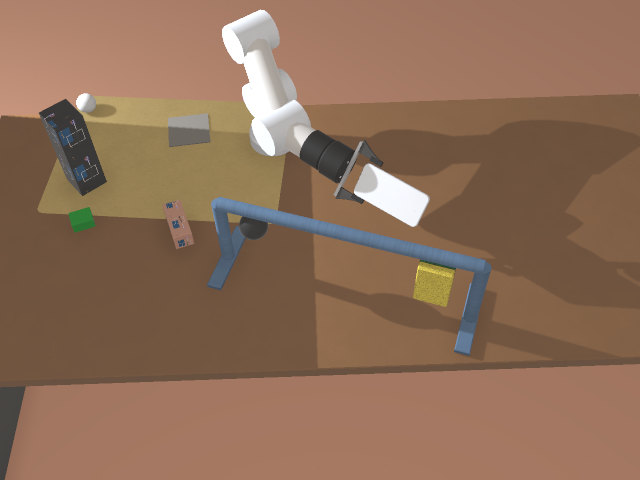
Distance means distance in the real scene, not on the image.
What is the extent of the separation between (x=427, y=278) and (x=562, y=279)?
339 mm

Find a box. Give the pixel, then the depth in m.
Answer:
(73, 146), 1.579 m

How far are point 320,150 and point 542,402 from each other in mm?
1064

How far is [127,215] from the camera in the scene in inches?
64.93

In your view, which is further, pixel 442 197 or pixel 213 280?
pixel 442 197

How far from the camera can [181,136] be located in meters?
1.791

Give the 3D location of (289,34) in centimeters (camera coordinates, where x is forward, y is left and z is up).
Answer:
(307.2, 12.5, 84.4)

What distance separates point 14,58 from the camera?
3009 millimetres

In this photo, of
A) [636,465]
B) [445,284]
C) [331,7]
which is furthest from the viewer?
[331,7]

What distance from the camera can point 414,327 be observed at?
4.809ft

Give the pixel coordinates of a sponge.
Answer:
(433, 282)

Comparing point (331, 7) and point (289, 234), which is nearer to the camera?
point (289, 234)

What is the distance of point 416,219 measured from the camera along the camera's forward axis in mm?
1448

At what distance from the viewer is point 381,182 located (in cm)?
146.2

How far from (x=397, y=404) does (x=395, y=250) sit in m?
0.851

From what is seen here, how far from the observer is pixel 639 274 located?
1532 millimetres

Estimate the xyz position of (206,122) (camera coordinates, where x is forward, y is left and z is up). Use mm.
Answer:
(1818, 276, 286)

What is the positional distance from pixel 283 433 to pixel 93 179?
0.854 metres

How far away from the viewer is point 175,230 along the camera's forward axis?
1.570 metres
